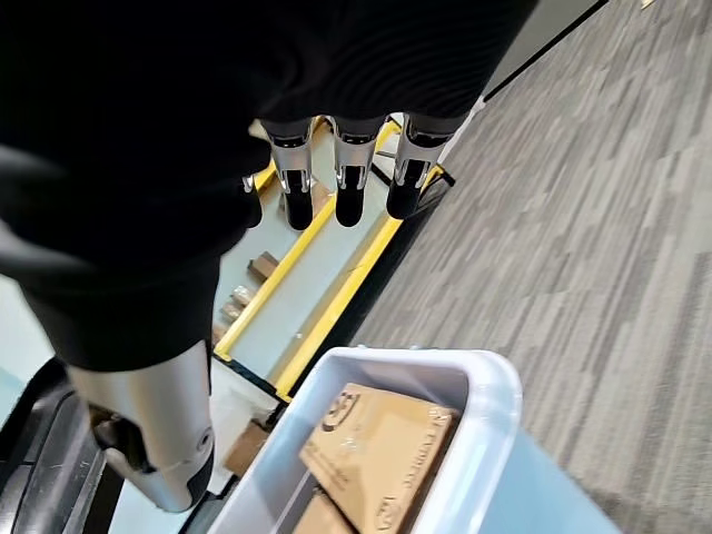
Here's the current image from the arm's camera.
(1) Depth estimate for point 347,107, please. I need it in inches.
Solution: Looks like 2.9in.
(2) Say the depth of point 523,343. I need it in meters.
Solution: Estimated at 0.805m.
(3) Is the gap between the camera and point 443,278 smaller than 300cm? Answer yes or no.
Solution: yes
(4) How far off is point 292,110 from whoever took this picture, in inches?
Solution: Depth: 3.0in.
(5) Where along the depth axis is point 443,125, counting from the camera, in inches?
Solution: 3.9in.
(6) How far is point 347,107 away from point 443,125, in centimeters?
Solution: approx 3.8cm
